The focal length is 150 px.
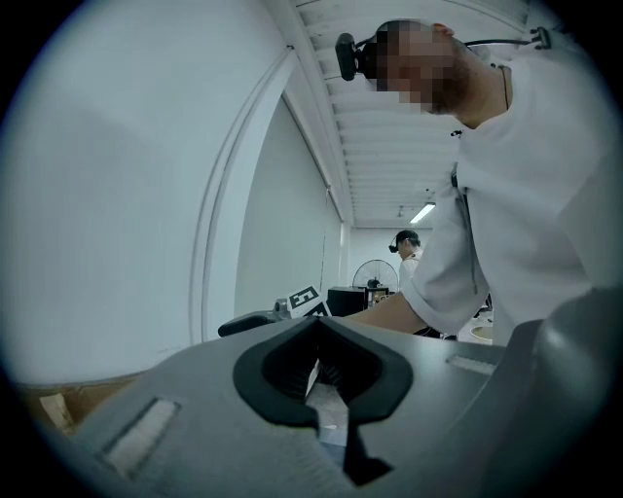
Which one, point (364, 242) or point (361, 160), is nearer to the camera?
point (361, 160)

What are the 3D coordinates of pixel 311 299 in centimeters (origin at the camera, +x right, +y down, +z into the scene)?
(-0.4, 8.9, 24.5)

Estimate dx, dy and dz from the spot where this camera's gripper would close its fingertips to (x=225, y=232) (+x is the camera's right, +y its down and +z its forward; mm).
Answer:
(-247, -94, 255)

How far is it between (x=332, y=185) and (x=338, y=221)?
1082mm

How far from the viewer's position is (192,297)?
0.285m

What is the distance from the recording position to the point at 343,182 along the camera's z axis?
2.447m

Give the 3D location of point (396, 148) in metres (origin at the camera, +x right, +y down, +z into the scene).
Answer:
(1.176, -1.407, 1.684)

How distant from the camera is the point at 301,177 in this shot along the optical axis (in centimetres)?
138.5

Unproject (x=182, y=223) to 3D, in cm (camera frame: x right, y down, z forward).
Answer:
(-30.1, -5.6, 27.1)

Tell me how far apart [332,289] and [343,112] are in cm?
198.6

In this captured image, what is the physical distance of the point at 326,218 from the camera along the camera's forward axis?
2.344 meters

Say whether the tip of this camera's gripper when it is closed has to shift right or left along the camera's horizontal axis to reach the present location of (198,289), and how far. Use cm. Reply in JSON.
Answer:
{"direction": "left", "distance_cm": 29.0}

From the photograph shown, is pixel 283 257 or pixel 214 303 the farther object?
pixel 283 257

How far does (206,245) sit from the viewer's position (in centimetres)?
32.9

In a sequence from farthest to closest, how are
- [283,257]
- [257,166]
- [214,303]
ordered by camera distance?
[283,257] → [257,166] → [214,303]

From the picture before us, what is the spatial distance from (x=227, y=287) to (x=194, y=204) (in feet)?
0.771

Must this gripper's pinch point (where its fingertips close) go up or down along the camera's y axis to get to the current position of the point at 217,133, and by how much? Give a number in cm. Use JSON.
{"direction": "up", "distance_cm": 39.2}

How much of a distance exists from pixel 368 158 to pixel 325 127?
950 millimetres

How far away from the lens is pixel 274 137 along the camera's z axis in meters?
0.908

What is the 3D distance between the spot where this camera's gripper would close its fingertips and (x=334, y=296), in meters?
1.426

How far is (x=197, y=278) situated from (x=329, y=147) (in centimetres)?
191.7

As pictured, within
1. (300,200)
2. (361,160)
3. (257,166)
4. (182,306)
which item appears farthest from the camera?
(361,160)

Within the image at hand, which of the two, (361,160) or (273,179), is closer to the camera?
(273,179)

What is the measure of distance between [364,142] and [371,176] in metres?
0.788

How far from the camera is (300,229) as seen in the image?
1427 millimetres

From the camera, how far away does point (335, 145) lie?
65.58 inches

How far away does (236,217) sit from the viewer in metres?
0.398
